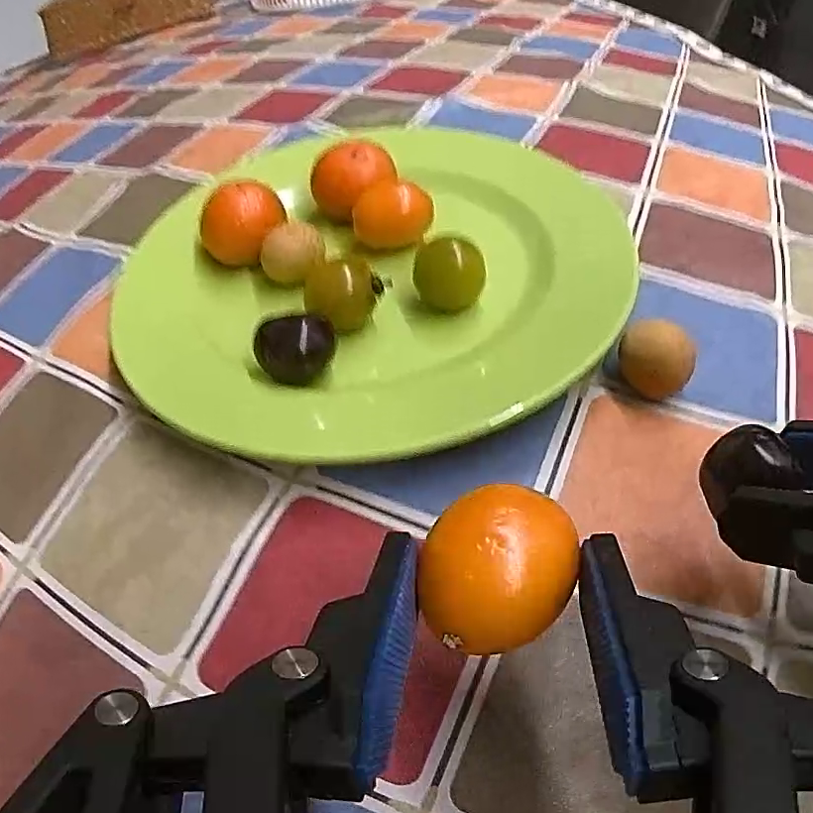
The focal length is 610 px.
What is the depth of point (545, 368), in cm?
19.0
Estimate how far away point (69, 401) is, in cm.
19.7
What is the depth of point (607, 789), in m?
0.123
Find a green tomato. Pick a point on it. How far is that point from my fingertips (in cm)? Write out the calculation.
Where the fingertips would meet: pixel (497, 555), depth: about 13.1 cm
Green tomato: pixel (447, 270), depth: about 21.3 cm
Ahead = object depth - fingertip depth = 21.3 - 13.1 = 8.2 cm
Right of the fingertips: about -1.8 cm
Down from the fingertips: about -7.9 cm
Straight-line distance = sqrt(ahead^2 + right^2 + down^2) = sqrt(8.2^2 + (-1.8)^2 + (-7.9)^2) = 11.5 cm
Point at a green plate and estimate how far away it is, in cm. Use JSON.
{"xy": [419, 382], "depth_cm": 19.3}
